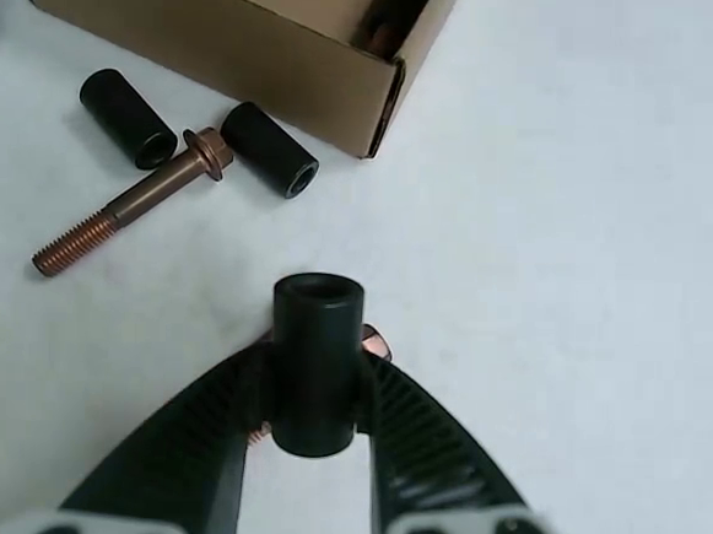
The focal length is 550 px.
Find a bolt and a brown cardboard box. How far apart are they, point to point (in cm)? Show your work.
Bolt: at (206, 156), depth ≈ 18.8 cm
Brown cardboard box: at (273, 48), depth ≈ 18.0 cm
Gap in the image plane ≈ 4.1 cm
Depth gap = 18.8 - 18.0 = 0.8 cm
Total distance = √(gap in the image plane² + depth gap²) = √(4.1² + 0.8²) = 4.2 cm
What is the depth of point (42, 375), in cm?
17.3
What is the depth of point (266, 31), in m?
0.175
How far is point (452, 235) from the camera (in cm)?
20.5
